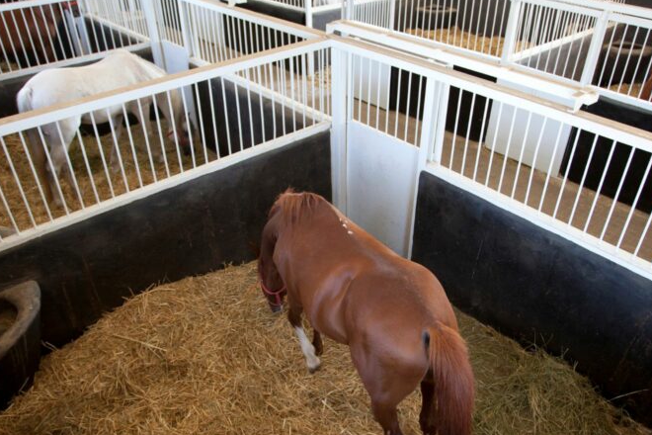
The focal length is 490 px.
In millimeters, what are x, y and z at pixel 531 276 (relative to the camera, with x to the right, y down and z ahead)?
(988, 284, 2297)

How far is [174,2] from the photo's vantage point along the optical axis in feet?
14.5

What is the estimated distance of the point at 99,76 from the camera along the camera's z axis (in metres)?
3.61

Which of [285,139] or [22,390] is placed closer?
[22,390]

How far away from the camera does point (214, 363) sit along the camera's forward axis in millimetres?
2377

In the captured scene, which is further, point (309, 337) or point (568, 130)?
point (568, 130)

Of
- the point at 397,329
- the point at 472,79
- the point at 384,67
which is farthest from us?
the point at 384,67

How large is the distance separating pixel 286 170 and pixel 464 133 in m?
1.91

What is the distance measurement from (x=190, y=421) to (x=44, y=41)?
16.8ft

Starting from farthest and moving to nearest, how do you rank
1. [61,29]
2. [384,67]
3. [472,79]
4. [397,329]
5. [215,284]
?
[61,29]
[384,67]
[215,284]
[472,79]
[397,329]

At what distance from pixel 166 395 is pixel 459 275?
160 cm

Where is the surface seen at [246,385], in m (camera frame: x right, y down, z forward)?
(-0.37, 0.79, 2.28)

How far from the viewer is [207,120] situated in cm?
414

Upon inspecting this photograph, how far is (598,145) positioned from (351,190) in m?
1.72

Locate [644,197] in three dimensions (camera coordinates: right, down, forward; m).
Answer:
(2.10, -0.13, 3.16)

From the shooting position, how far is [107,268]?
2526 mm

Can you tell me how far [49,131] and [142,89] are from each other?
5.28 ft

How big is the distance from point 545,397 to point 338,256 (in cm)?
121

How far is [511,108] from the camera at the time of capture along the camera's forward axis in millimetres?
3647

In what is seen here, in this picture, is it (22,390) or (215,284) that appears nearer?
(22,390)

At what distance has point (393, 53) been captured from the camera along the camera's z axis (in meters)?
2.51

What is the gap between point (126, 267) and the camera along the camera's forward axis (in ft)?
8.54

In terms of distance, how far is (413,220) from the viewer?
110 inches
